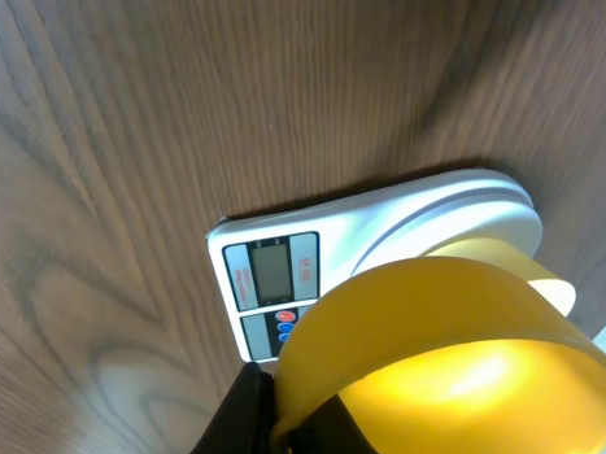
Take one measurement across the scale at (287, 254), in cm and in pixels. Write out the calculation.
Actual span ≈ 19.9 cm
Edges: (223, 298), (533, 210)
Span in pixels = √((533 - 223)² + (298 - 210)²) = 322 px
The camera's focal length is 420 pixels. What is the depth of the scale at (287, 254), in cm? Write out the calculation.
Depth = focal length × actual span / span in pixels = 420 × 19.9 / 322 = 26.0 cm
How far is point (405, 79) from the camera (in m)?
0.205
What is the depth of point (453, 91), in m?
0.218
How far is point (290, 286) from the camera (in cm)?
27.0
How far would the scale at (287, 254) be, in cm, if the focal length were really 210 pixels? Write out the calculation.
Depth = focal length × actual span / span in pixels = 210 × 19.9 / 322 = 13.0 cm
